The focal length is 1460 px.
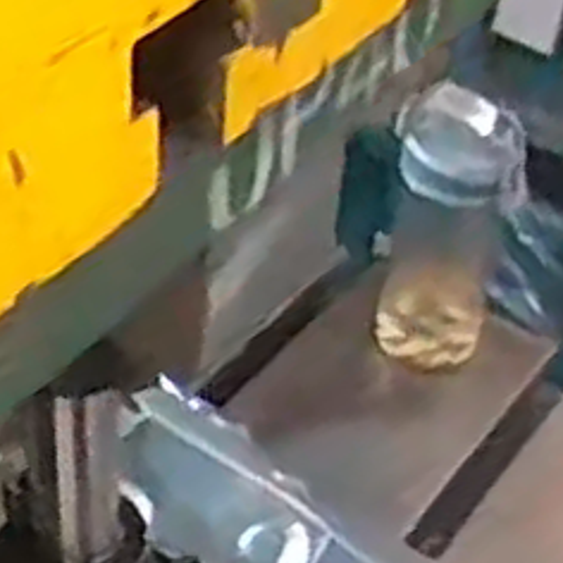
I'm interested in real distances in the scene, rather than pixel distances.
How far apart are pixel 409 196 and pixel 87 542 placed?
1.345ft

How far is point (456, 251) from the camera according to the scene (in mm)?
899

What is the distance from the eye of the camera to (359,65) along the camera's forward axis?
0.392 m

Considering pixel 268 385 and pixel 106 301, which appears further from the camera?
pixel 268 385

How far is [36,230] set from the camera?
0.262 meters

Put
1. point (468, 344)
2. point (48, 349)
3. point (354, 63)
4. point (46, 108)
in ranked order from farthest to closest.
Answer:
point (468, 344) > point (354, 63) > point (48, 349) > point (46, 108)

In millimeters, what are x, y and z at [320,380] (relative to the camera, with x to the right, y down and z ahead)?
(25, 62, 915)

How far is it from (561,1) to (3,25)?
1.614 meters

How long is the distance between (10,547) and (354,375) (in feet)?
1.382

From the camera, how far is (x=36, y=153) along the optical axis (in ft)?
0.831

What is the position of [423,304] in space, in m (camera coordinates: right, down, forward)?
(0.096, 0.015, 0.987)

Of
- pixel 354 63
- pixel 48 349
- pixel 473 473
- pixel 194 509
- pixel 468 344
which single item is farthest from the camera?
pixel 468 344

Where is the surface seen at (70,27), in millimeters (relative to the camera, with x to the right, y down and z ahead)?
(-35, -42, 246)

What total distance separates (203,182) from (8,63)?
106 mm

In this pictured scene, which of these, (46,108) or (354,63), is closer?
(46,108)

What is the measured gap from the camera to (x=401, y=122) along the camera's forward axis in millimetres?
866

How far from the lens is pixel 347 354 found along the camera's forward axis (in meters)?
0.926

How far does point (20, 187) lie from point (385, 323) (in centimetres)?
70.8

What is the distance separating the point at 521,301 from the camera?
1971mm

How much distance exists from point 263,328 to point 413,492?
0.145 metres

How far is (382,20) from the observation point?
35.1cm

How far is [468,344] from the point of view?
0.957m

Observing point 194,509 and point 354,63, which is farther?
point 194,509
